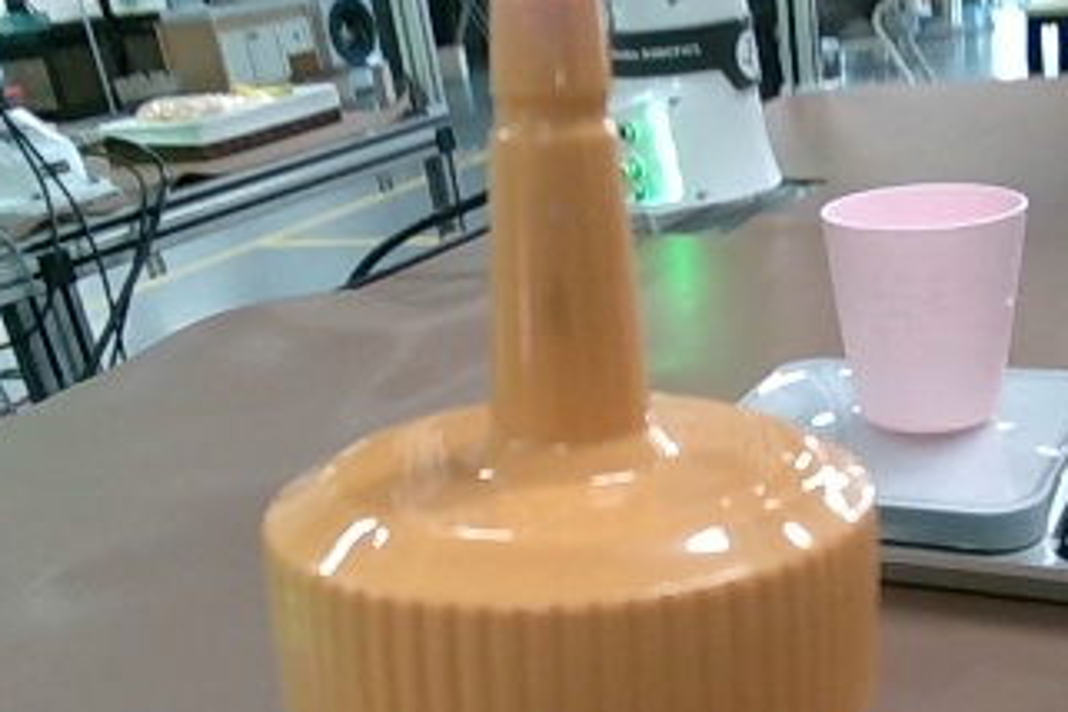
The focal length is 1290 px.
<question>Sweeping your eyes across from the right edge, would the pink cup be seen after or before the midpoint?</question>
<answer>before</answer>
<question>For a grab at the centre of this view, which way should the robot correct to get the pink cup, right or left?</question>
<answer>right</answer>
